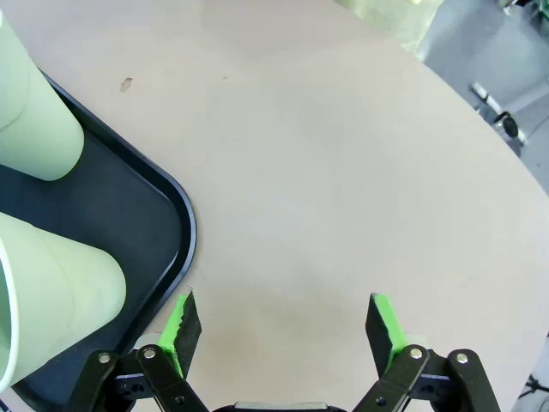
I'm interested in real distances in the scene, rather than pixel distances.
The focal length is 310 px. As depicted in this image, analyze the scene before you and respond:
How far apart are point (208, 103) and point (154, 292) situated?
17.0cm

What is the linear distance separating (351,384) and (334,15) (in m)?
0.384

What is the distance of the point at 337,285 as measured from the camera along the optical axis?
0.256 meters

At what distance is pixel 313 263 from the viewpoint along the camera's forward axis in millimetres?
256

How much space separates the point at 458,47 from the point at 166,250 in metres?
1.653

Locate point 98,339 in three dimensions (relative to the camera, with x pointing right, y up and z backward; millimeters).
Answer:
(-150, -105, -220)

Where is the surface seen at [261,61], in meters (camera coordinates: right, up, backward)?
(-0.014, 0.151, -0.280)

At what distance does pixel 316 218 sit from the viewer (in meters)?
0.262

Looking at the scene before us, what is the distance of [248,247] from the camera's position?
25.1 centimetres

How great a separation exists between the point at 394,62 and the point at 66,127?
0.333 m

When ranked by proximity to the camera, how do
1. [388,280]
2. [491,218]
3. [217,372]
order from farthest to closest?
[491,218] > [388,280] > [217,372]

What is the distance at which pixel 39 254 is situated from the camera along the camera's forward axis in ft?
0.363

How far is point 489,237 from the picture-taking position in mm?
285

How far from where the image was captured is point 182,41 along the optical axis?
27.4 centimetres

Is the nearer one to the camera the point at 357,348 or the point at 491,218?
the point at 357,348

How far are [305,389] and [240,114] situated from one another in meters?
0.247

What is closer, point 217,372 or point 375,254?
point 217,372

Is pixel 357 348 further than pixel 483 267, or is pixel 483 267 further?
pixel 483 267

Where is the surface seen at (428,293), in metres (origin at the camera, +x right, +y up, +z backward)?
(0.145, -0.075, -0.266)

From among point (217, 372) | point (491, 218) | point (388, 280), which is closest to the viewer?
point (217, 372)

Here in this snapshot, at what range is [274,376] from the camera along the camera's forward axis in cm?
23.7

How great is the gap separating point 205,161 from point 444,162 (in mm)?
238

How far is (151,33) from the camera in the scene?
0.271m
